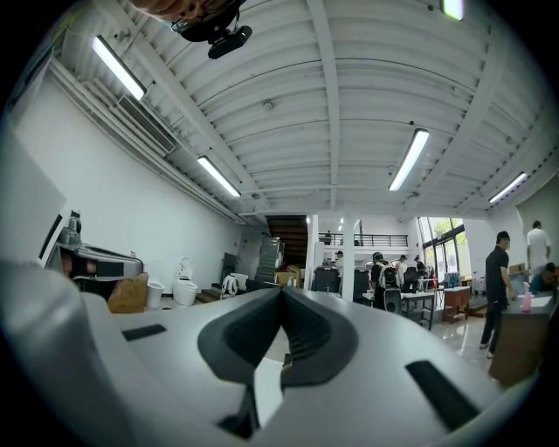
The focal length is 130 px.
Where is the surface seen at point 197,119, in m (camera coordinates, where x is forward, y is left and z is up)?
(1.333, 1.155, 1.418)

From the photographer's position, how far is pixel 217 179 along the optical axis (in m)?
2.260

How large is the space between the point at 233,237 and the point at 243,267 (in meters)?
1.247

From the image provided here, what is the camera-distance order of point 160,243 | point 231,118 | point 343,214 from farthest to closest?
point 343,214
point 160,243
point 231,118

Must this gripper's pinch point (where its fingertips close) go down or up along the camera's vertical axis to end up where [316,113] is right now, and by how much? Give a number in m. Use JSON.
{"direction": "up", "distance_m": 1.413}

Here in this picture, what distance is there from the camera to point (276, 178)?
2.693 meters

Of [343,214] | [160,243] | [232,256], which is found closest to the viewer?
[160,243]

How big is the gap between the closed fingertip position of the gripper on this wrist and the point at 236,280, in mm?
3106

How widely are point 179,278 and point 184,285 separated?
33.5cm

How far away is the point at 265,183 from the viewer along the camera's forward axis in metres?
2.897

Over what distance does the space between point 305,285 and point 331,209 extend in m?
1.953

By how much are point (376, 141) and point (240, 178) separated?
2.459m

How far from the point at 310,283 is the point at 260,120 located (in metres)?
3.495

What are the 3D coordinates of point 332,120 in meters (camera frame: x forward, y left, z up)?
(1.263, -0.582, 1.198)

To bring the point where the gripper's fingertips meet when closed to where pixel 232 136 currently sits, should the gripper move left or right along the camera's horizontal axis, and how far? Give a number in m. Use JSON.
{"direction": "left", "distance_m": 0.773}

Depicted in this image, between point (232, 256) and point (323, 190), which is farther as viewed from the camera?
point (232, 256)

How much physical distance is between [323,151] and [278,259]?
2745mm

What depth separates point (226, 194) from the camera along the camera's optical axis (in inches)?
136.52

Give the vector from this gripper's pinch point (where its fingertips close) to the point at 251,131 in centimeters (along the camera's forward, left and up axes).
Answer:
(157.6, 45.6, 140.1)

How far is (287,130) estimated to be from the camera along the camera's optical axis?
5.341 ft

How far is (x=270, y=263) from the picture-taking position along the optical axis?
3.397 metres

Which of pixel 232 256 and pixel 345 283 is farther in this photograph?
pixel 232 256

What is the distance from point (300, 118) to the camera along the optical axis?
1427 mm

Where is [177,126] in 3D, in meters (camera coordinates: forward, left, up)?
(1.505, 1.699, 1.573)

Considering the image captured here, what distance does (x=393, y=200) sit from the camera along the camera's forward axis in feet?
8.724

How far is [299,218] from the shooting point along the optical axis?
13.079ft

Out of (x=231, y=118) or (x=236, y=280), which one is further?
(x=236, y=280)
